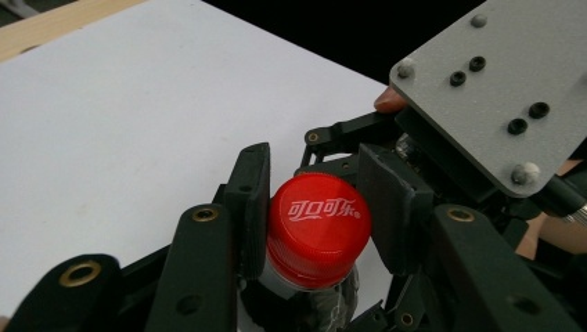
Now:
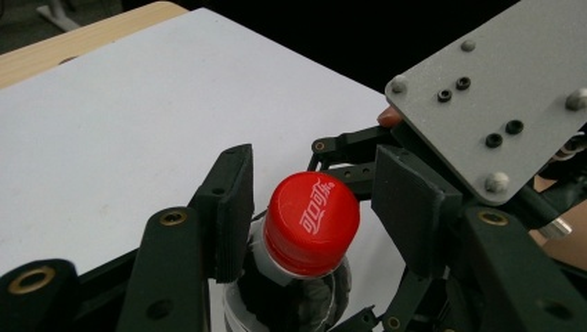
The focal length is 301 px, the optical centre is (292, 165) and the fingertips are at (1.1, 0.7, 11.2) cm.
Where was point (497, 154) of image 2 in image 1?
[522, 141]
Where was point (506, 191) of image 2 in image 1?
[536, 183]
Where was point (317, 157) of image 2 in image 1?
[311, 148]
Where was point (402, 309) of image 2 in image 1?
[413, 303]
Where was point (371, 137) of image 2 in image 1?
[368, 125]
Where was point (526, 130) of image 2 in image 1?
[552, 113]
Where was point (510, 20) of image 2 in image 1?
out of view
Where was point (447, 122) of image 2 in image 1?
[463, 108]
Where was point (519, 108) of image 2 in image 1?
[542, 89]
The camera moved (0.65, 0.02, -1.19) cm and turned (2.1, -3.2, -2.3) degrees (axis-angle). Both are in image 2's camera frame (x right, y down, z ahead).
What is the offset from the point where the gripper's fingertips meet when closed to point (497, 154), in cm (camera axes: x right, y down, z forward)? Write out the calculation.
In image 1: (522, 141)
Lens distortion: small
With the camera's turn undone = (522, 141) rotated by (-2.1, 3.2, 2.3) degrees = (550, 161)
Parallax in x = 550 - 497 = 53 px
Pixels from centre = 550 - 292 = 258 px
Depth = (focal length * move right - pixels from centre * move ahead) / parallax = (301 * 0.65 - 258 * (-1.19)) / 53 = (195.65 - (-307.02)) / 53 = 502.67 / 53 = 9.5 cm
Right of the camera = (x - centre x) * depth / focal length = (497 - 292) * 9.5 / 301 = 6.5 cm
Down from the camera = (y - centre y) * depth / focal length = (154 - 165) * 9.5 / 301 = -0.3 cm
Offset = (right, down, depth) - fingertips = (6.5, -0.3, 9.5) - (1.1, 0.7, 11.2) = (5.4, -1.0, -1.7) cm
Would closing now pinch that exact spot? no
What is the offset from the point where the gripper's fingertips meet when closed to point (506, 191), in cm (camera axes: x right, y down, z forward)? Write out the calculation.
In image 1: (536, 183)
Lens distortion: small
With the camera's turn undone = (536, 183) rotated by (-2.1, 3.2, 2.3) degrees = (565, 206)
Parallax in x = 565 - 506 = 59 px
Pixels from centre = 565 - 292 = 273 px
Depth = (focal length * move right - pixels from centre * move ahead) / parallax = (301 * 0.65 - 273 * (-1.19)) / 59 = (195.65 - (-324.87)) / 59 = 520.52 / 59 = 8.8 cm
Right of the camera = (x - centre x) * depth / focal length = (506 - 292) * 8.8 / 301 = 6.3 cm
Down from the camera = (y - centre y) * depth / focal length = (191 - 165) * 8.8 / 301 = 0.8 cm
Offset = (right, down, depth) - fingertips = (6.3, 0.8, 8.8) - (1.1, 0.7, 11.2) = (5.2, 0.1, -2.4) cm
Would closing now pinch that exact spot? no
